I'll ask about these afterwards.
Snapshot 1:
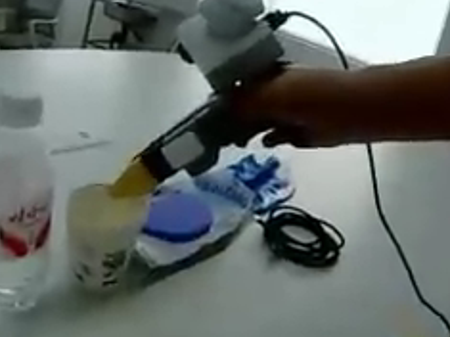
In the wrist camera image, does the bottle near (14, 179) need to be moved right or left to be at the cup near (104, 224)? right
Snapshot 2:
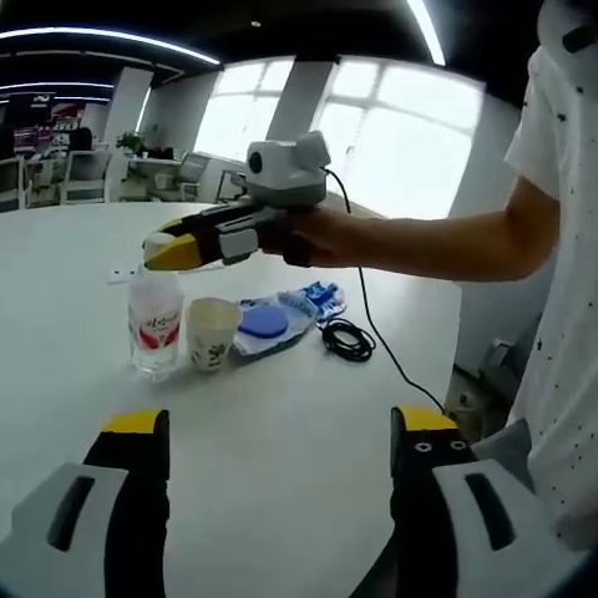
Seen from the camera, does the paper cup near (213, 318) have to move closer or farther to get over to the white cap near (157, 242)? closer
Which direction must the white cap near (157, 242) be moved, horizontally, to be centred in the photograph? right
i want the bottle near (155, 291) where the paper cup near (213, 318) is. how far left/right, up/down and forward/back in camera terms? right by 0.037 m / down by 0.031 m / forward by 0.088 m
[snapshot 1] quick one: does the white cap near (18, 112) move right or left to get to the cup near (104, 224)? right
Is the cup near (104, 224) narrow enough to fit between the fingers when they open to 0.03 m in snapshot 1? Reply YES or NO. NO
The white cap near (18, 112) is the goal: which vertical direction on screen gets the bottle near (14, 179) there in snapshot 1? up
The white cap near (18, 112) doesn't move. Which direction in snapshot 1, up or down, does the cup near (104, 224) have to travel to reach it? up
